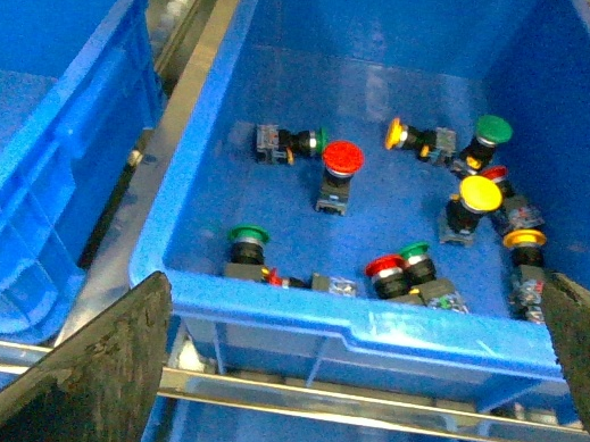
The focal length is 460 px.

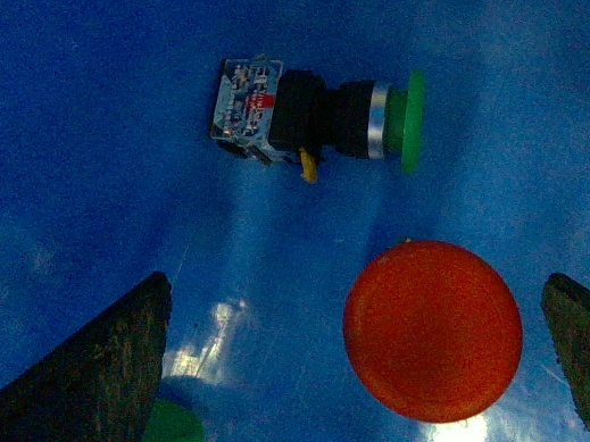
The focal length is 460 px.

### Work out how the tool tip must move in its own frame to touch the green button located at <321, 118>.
Left 6 millimeters, up 3 millimeters, forward 82 millimeters.

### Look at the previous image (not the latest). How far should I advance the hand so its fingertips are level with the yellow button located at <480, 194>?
Approx. 275 millimeters.

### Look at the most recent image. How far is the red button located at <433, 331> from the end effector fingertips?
Approx. 21 millimeters.

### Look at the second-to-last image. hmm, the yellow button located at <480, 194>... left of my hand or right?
Right.

